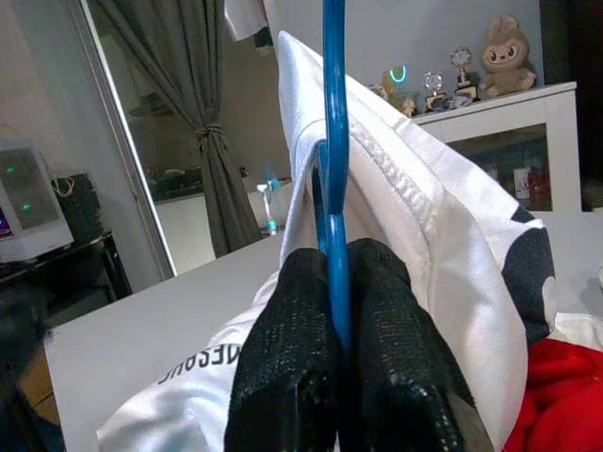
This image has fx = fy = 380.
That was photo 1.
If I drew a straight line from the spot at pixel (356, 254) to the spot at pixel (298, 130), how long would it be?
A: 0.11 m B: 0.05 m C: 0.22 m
B
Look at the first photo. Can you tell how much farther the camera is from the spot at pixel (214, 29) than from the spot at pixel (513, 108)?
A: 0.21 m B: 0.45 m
B
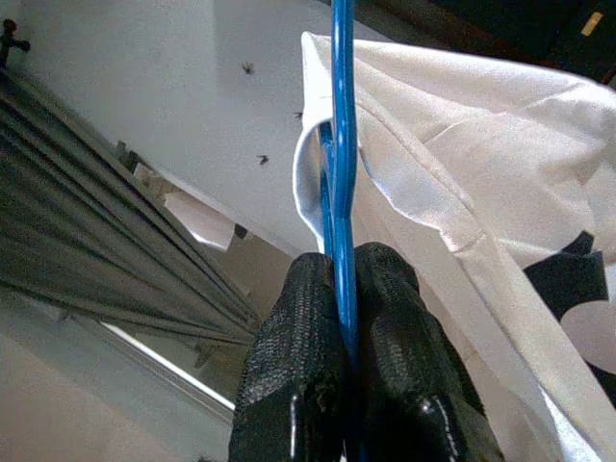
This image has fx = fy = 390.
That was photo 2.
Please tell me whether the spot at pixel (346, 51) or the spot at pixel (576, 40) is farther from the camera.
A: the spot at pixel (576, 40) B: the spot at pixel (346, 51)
A
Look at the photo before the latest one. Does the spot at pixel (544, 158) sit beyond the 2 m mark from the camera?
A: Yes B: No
B
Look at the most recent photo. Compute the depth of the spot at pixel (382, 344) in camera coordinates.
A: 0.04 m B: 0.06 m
B
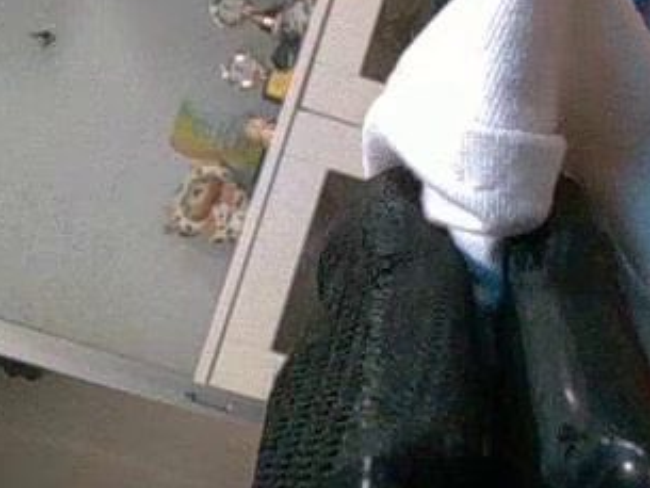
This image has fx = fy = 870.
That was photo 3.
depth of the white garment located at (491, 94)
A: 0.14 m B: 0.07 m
B
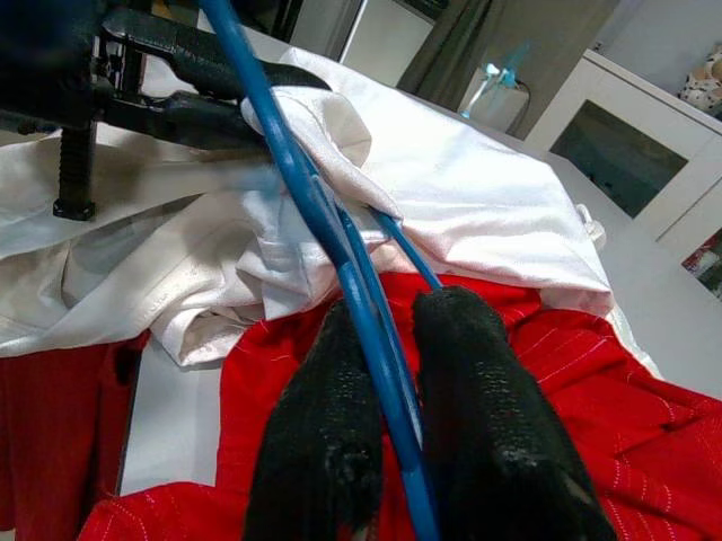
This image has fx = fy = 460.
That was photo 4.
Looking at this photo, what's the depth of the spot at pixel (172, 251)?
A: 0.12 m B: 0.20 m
B
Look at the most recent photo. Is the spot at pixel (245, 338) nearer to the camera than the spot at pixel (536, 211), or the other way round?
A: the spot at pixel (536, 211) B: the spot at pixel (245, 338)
B
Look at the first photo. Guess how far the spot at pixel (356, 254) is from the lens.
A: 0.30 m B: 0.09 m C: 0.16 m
B
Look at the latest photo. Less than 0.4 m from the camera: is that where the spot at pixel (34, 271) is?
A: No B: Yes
B
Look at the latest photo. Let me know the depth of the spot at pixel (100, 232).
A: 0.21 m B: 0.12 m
A
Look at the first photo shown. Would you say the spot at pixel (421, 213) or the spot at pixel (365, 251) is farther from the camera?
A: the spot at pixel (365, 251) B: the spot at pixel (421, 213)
B
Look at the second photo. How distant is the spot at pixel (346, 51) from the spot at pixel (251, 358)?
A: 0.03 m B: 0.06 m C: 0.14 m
B
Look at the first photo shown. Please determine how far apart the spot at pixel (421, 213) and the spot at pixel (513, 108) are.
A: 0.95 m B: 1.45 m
A
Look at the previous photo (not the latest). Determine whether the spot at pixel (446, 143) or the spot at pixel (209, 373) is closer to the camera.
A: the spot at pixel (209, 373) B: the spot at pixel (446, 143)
B
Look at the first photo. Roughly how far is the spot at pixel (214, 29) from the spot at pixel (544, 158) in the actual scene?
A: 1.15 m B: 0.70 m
A
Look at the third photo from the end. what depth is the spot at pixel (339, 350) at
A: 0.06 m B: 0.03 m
A
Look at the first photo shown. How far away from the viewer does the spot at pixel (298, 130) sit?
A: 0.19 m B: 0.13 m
B
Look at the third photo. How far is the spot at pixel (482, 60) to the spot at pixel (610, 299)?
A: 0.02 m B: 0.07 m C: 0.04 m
A
